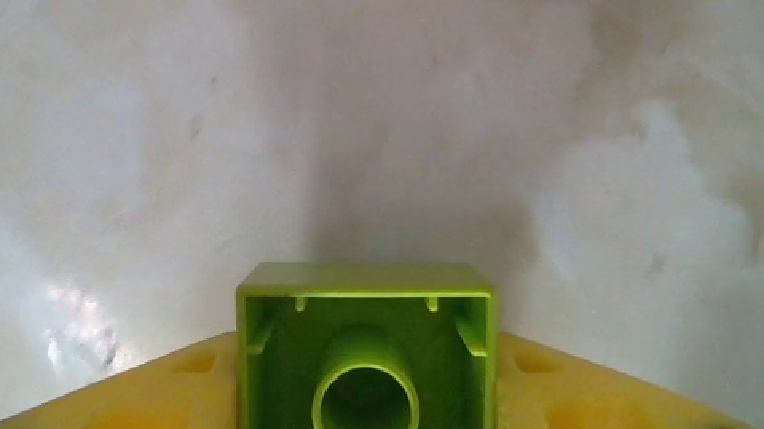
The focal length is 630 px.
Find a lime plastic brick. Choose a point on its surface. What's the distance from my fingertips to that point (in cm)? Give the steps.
Where the fingertips would meet: at (352, 368), depth ≈ 9.3 cm
Lime plastic brick: at (367, 362), depth ≈ 7.4 cm
Ahead = object depth - fingertip depth = 7.4 - 9.3 = -1.9 cm
Right of the fingertips ≈ 0.2 cm
Down from the fingertips ≈ -0.8 cm
Distance = √(ahead² + right² + down²) = √((-1.9)² + 0.2² + (-0.8)²) = 2.1 cm
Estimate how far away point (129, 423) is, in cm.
6.7
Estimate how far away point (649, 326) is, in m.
0.099
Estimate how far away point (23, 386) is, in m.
0.107
